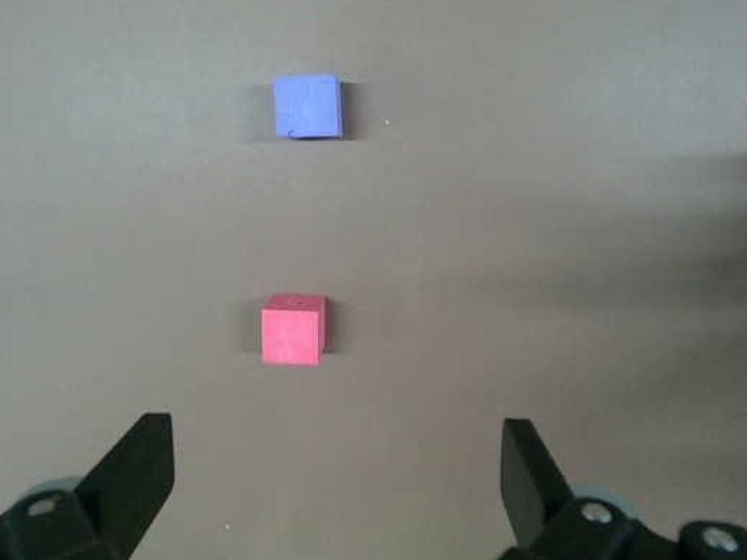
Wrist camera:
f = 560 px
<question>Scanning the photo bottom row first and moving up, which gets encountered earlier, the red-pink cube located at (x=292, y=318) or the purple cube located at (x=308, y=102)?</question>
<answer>the red-pink cube</answer>
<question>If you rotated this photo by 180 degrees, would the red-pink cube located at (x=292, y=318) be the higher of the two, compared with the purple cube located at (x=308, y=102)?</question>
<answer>yes</answer>
